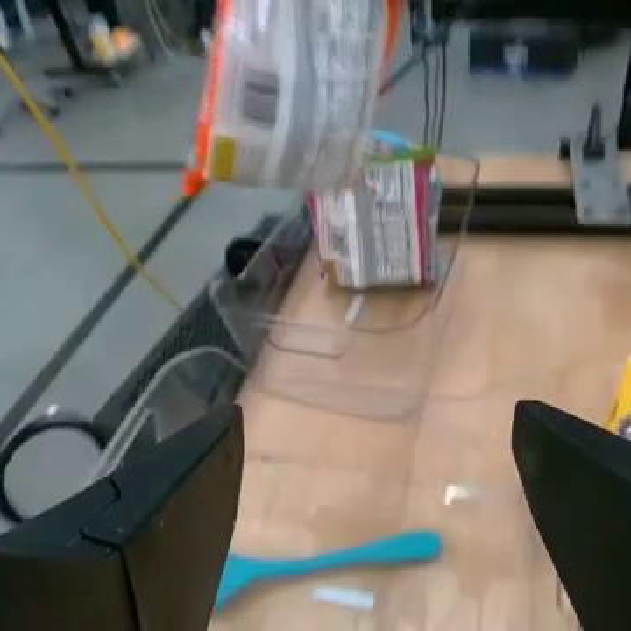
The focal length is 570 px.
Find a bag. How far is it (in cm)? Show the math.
Pixel: (283, 86)
Endpoints: (204, 96), (374, 96)
Apparent size = 374 − 204 = 170 px
Actual size ≈ 9.4 cm
Depth = focal length × actual size / apparent size = 570 × 9.4 / 170 = 31.5 cm
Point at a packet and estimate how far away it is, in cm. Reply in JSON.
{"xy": [379, 219], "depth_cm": 50.0}
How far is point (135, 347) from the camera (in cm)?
185.5
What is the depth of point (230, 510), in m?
0.10
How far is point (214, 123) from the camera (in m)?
0.31
